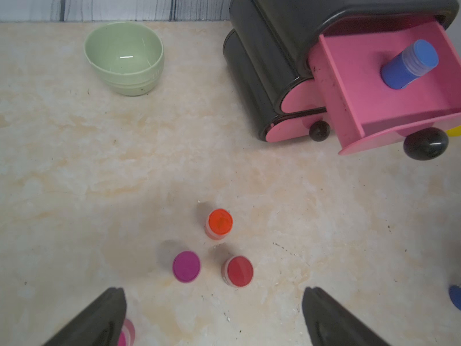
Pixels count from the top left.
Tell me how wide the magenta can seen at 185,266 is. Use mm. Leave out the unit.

31

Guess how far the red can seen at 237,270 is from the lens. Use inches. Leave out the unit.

8.5

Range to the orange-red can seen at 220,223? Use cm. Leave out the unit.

23.4

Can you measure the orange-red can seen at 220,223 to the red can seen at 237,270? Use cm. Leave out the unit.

5.2

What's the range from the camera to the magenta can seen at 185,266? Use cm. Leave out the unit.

21.2

